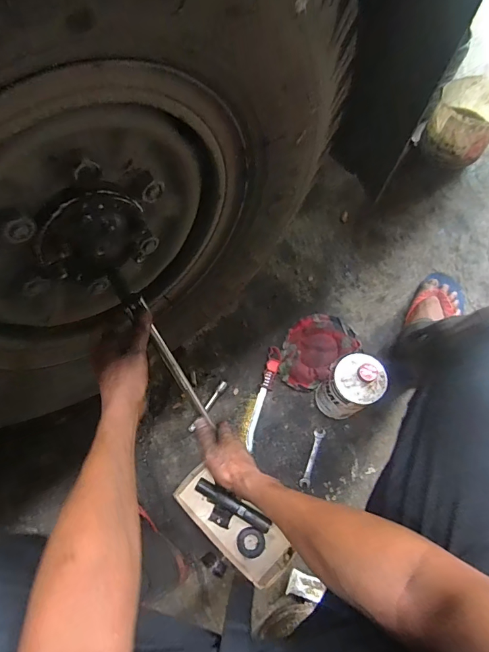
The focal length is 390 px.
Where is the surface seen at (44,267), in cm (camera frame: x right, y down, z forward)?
(-23.5, -6.8, 44.6)

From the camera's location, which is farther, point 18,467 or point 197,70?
point 18,467

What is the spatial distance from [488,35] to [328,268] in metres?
0.87

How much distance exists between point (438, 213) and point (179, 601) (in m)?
1.03

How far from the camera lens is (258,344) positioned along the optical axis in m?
0.85

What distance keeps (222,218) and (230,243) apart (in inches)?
1.74

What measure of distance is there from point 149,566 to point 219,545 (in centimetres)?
12.8

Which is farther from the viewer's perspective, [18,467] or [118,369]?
[18,467]

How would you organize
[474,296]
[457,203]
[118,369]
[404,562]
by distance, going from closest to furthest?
[404,562] < [118,369] < [474,296] < [457,203]

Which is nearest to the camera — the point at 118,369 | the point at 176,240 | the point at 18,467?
the point at 118,369

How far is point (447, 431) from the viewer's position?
1.253 ft

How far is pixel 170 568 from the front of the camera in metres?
0.63

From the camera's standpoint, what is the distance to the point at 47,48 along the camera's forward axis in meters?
0.25

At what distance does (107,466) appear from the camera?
0.35m

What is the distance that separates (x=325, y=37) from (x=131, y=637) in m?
0.56

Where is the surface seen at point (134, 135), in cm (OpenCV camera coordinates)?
(-11.5, -19.7, 41.0)

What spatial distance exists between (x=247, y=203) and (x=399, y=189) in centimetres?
60.5

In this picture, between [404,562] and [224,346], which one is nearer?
[404,562]

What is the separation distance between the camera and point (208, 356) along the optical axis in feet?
2.72

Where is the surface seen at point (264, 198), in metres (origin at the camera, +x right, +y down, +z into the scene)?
(0.026, -0.175, 0.550)

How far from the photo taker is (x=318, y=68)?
41.9 centimetres

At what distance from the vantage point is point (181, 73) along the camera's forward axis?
346mm

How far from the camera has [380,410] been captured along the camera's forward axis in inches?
32.06
